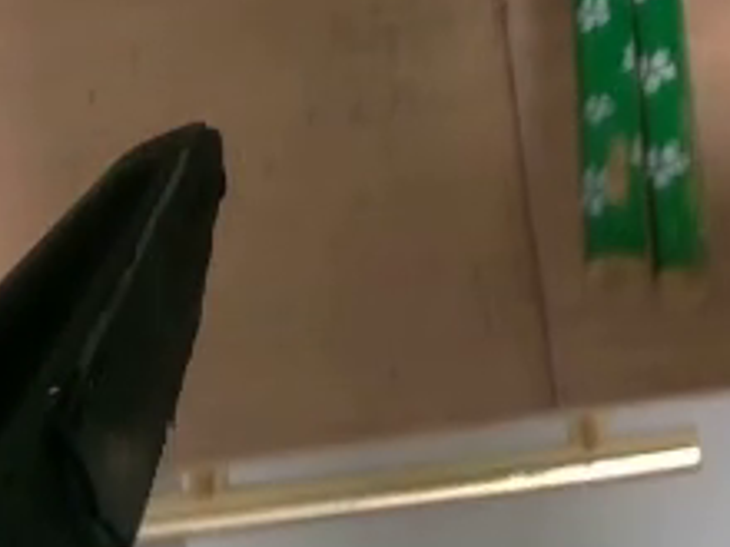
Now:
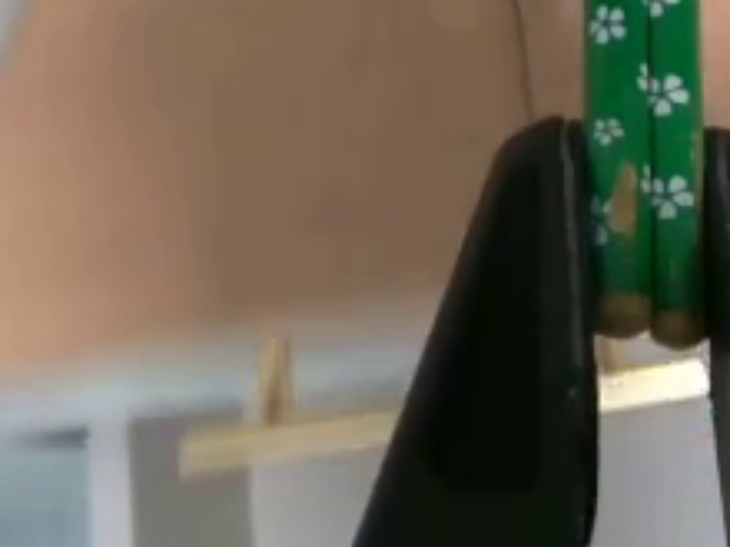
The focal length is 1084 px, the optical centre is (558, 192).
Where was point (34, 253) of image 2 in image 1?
out of view
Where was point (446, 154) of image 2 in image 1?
[430, 247]
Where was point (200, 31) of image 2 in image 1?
[124, 79]
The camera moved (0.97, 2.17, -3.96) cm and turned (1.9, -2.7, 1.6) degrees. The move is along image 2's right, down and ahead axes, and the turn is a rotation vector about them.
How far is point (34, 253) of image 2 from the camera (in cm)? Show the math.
In image 1: out of view, so can't triangulate
Depth by eye: about 20.7 cm
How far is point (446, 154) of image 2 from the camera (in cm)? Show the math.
In image 1: (430, 247)
Lens distortion: small
Corrected for the turn = (430, 247) rotated by (-1.9, 2.7, -1.6) degrees = (483, 286)
Shift in y = 286 - 154 = 132 px
Pixels from centre = 286 - 192 = 94 px
Depth = (focal length * move down - pixels from centre * move ahead) / shift = (1084 * 2.17 - 94 * (-3.96)) / 132 = (2352.28 - (-372.24)) / 132 = 2724.52 / 132 = 20.6 cm
